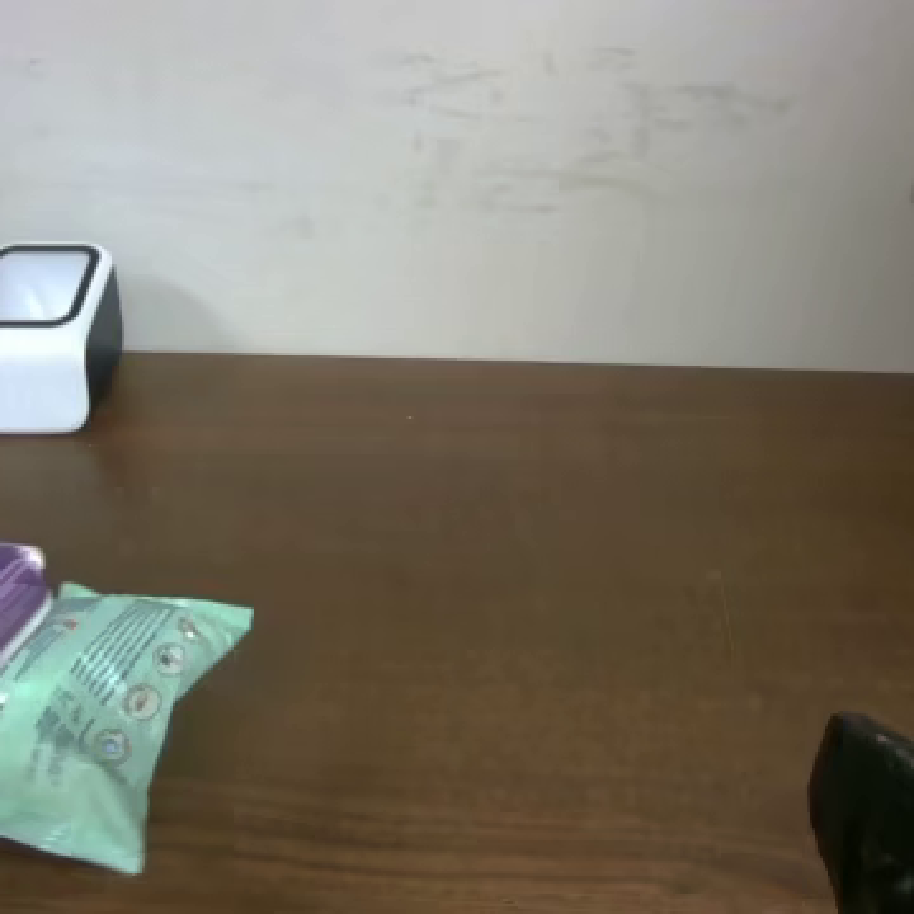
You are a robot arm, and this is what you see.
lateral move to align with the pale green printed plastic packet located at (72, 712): left by 10.2 centimetres
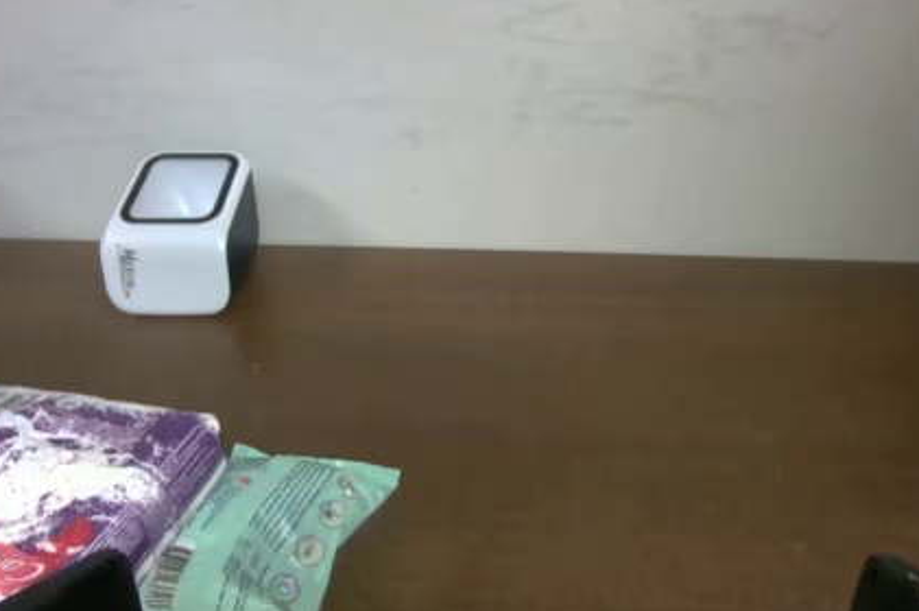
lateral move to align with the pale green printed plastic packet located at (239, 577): left by 9.2 centimetres
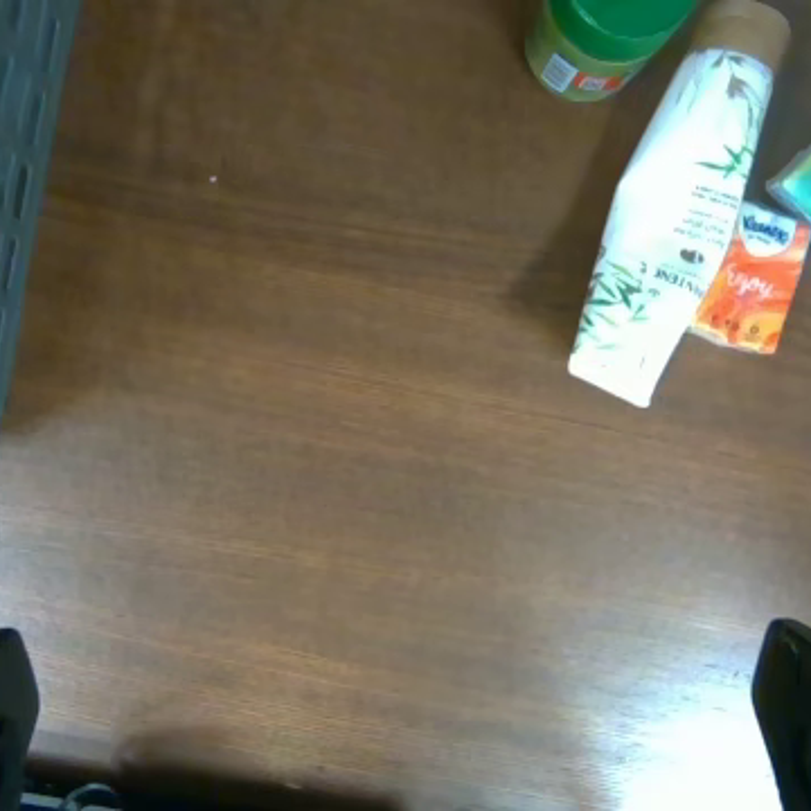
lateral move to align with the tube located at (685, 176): right by 15.0 centimetres
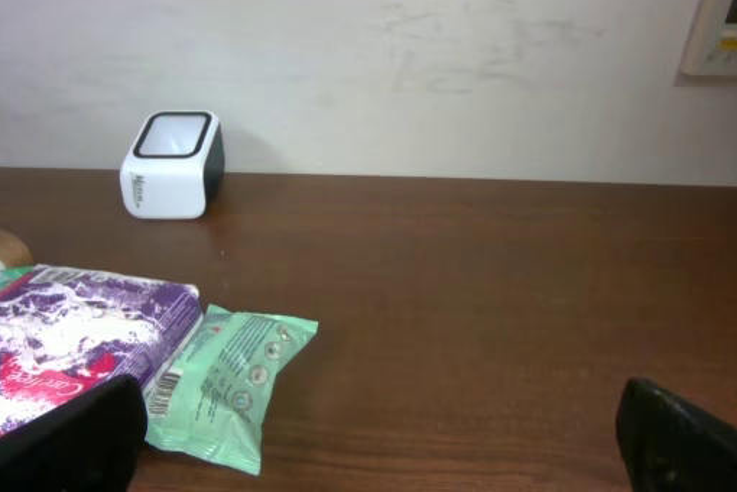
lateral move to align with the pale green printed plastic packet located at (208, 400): left by 9.2 centimetres
